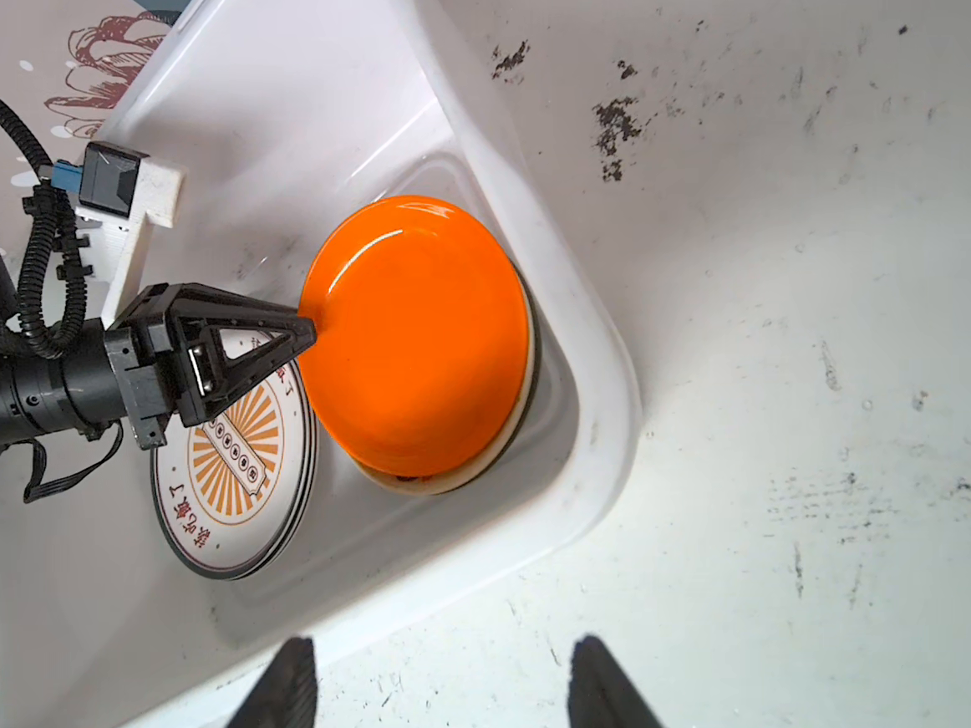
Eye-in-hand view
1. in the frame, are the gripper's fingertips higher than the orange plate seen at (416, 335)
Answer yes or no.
no
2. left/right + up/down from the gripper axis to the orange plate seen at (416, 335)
0.012 m left and 0.063 m down
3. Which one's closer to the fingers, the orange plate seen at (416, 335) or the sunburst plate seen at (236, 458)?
the orange plate
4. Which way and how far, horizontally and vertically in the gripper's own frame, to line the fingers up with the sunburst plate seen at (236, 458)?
0.152 m left and 0.179 m down
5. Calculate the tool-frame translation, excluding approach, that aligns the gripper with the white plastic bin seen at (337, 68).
0.060 m left and 0.073 m up
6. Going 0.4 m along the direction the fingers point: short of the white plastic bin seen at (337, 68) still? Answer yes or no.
no
